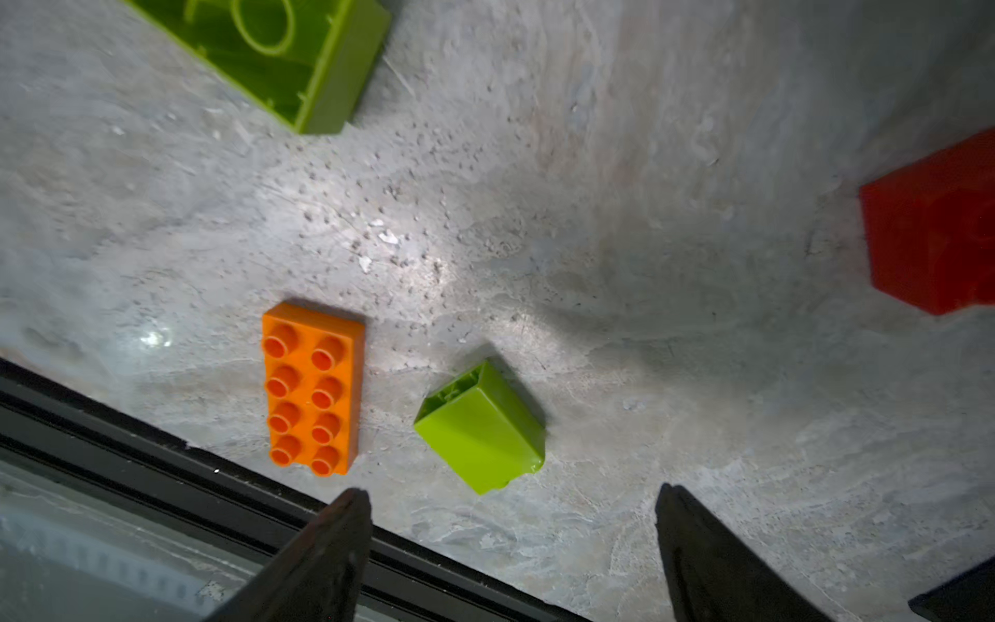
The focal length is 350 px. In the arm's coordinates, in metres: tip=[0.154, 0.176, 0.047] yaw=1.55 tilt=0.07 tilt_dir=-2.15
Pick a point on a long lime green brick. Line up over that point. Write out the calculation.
Long lime green brick: at (474, 422)
Spot straight below the gripper: (513, 431)
Offset right in the image ≈ -0.013 m
Offset up in the image ≈ 0.003 m
Image right, in the arm's axes = (cos(yaw), sin(yaw)) = (cos(1.55), sin(1.55)) = (0.021, 1.000)
Image up, in the arm's axes = (-sin(yaw), cos(yaw)) = (-1.000, 0.021)
Move = offset right × image right + offset up × image up = -0.013 × (0.021, 1.000) + 0.003 × (-1.000, 0.021) = (-0.003, -0.013) m
Target = tip + move = (0.154, 0.176) + (-0.003, -0.013) = (0.151, 0.163) m
Length of the move = √((-0.003)² + (-0.013)²) = 0.013 m
Lined up already (within 0.02 m)? 0.013 < 0.02, so yes
